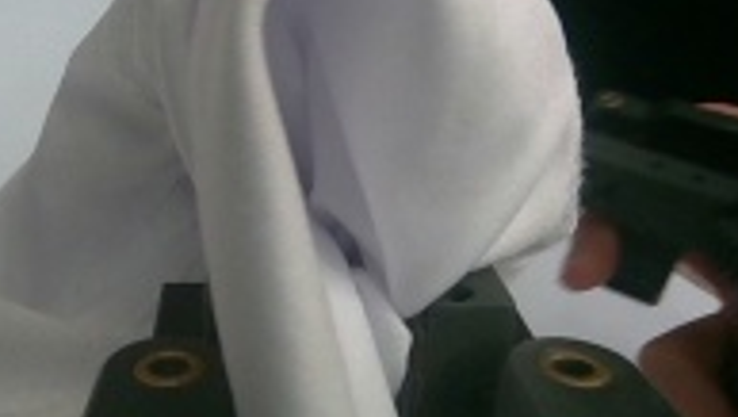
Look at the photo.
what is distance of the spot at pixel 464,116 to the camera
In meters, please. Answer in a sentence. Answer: The estimated depth of the spot at pixel 464,116 from the camera is 0.089 m.
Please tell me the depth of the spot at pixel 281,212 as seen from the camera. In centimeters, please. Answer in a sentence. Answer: The spot at pixel 281,212 appears at a camera distance of 7.4 cm.
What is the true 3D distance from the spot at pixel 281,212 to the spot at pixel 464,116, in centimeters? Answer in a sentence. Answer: From the spot at pixel 281,212 to the spot at pixel 464,116 it is 2.5 cm.
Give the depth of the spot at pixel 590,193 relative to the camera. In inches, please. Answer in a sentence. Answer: The estimated depth of the spot at pixel 590,193 from the camera is 9.3 in.
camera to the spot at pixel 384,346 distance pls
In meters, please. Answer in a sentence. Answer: The spot at pixel 384,346 is at a depth of 0.085 m.
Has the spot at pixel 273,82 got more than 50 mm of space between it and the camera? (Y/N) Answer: Y.
